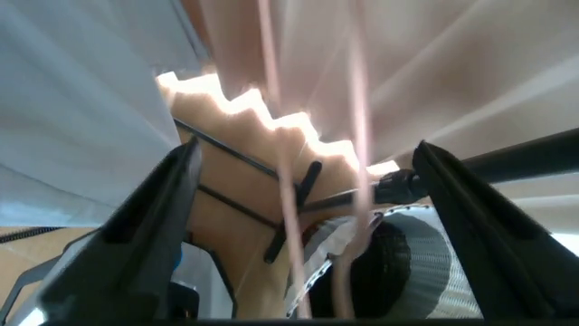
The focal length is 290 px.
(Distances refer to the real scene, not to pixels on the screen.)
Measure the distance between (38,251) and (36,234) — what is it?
0.05 m

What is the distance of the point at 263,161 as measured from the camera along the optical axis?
0.99 metres

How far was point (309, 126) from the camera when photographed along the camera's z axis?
101.3cm

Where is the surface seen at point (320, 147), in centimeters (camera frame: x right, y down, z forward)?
(11.7, -5.2, 101.6)

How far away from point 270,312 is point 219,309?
18.2 cm

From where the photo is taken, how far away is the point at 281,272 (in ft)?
3.23

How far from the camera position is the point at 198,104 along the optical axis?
3.191 feet

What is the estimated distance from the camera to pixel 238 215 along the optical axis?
0.98m

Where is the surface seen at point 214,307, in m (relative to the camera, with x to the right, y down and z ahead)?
(-0.217, 0.439, 0.889)

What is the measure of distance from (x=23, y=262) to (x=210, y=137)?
71.3 cm

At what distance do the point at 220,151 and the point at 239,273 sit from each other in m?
0.40

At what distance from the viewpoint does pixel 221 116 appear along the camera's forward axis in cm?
97.8

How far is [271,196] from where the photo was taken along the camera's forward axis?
3.267 feet

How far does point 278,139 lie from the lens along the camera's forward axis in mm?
1004

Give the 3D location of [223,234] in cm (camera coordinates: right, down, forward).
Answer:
(-20.6, 23.6, 97.1)

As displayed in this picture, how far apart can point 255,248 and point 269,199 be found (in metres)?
0.17

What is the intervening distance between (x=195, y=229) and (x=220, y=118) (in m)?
0.38

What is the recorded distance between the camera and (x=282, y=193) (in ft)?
3.26
